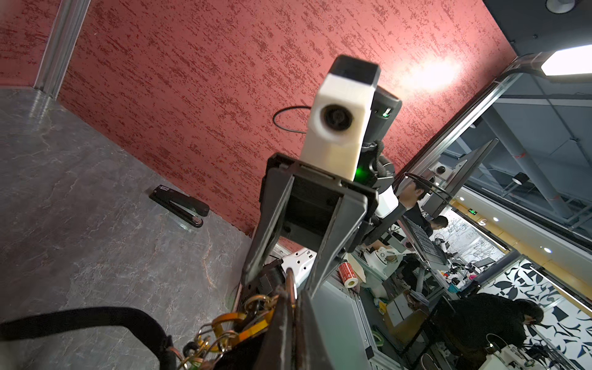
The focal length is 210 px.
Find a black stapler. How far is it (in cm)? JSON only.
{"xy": [169, 198], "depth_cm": 56.4}
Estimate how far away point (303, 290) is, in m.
0.092
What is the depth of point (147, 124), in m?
0.654
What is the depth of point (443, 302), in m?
2.088
